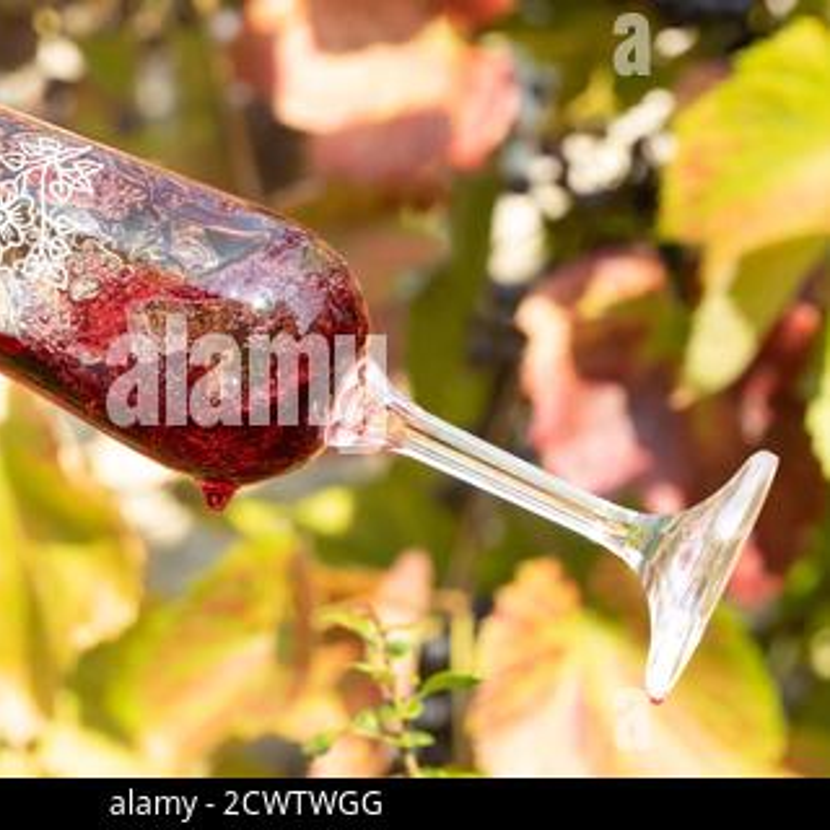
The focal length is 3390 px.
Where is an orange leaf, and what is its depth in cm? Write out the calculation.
Position in the image: (603, 696)
Edge pixels: (481, 665), (782, 732)
Size in the image = √((782 − 481)² + (732 − 665)²) = 308 px
True size ≈ 8.5 cm
Depth = focal length × true size / size in the image = 3390 × 8.5 / 308 = 93.6 cm
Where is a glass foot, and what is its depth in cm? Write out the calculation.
Position in the image: (696, 569)
Edge pixels: (644, 686), (758, 452)
Size in the image = √((758 − 644)² + (686 − 452)²) = 260 px
True size ≈ 5.8 cm
Depth = focal length × true size / size in the image = 3390 × 5.8 / 260 = 75.6 cm
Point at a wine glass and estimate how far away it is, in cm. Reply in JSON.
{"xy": [221, 299], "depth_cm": 72.0}
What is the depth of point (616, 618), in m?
0.95
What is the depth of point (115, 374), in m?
0.73
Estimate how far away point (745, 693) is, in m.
0.94
